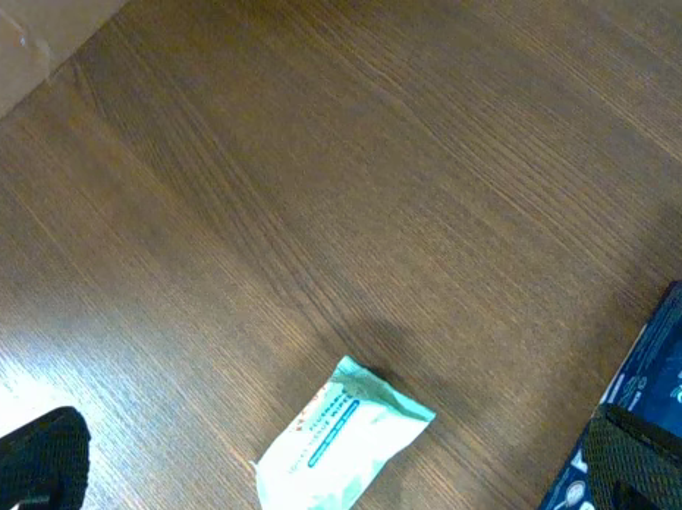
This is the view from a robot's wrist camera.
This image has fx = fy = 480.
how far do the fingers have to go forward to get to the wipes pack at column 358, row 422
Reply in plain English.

Projected onto the approach axis, the distance from the fingertips to the wipes pack at column 358, row 422 comes to 15 cm.

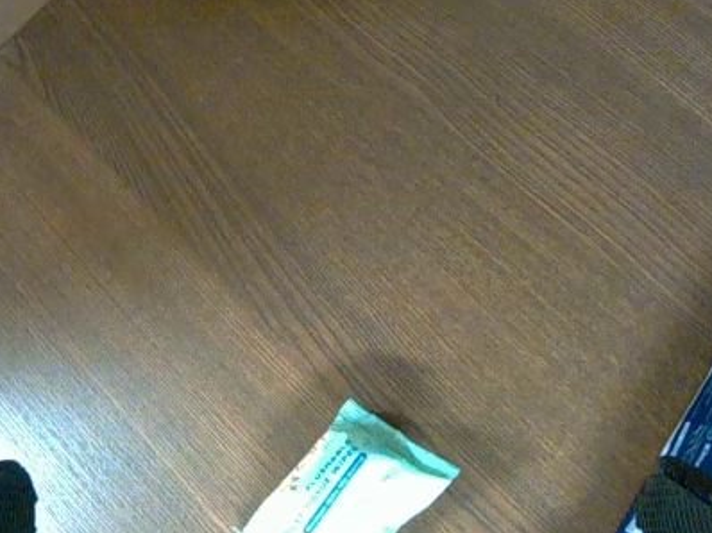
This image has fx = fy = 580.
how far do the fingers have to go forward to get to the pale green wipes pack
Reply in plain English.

Projected onto the approach axis, the distance from the fingertips to the pale green wipes pack comes to 15 cm.

